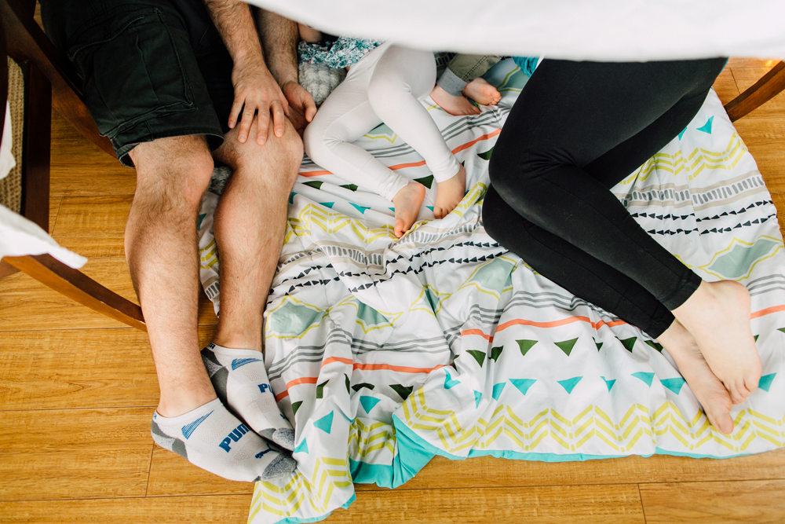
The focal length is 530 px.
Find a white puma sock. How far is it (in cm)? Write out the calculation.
Location: (220, 444)
Opposite edges: (152, 419), (292, 470)
Size in pixels = √((292 - 152)² + (470 - 419)²) = 149 px
Physical size ≈ 26.5 cm
Depth = focal length × physical size / size in pixels = 530 × 26.5 / 149 = 94.3 cm
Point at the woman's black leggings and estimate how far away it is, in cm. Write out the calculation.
Location: (579, 178)
Opposite edges: (591, 301), (598, 63)
Size in pixels = √((598 - 591)² + (301 - 63)²) = 238 px
Physical size ≈ 38.5 cm
Depth = focal length × physical size / size in pixels = 530 × 38.5 / 238 = 85.7 cm
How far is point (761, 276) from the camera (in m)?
1.06
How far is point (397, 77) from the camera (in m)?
1.15
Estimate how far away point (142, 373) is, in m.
1.13
